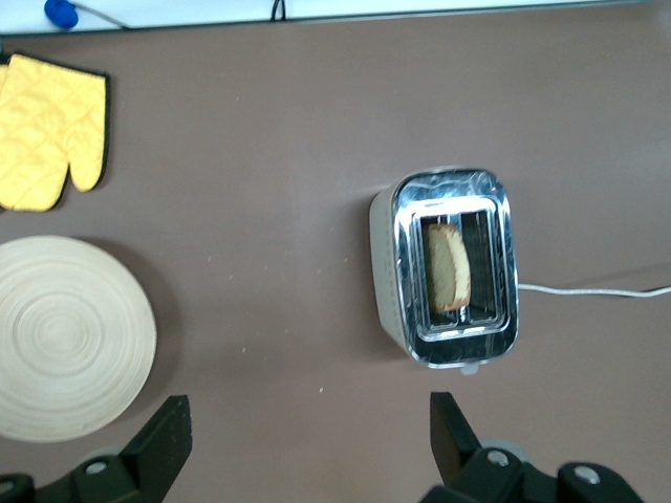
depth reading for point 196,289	25.6 inches
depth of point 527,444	28.1 inches
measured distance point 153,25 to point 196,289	16.7 inches
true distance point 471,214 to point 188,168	17.2 inches
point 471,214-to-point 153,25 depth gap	3.5 inches
